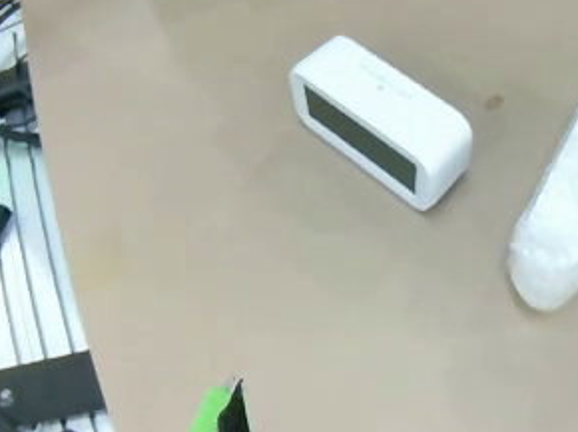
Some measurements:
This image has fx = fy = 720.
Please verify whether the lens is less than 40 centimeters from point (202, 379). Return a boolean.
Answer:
False
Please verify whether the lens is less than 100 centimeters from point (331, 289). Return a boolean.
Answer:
True
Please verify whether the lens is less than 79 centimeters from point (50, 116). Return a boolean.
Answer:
True
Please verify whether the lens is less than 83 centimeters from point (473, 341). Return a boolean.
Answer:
True
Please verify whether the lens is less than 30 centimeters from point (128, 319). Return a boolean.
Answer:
False
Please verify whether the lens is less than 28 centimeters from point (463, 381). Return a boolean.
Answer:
False
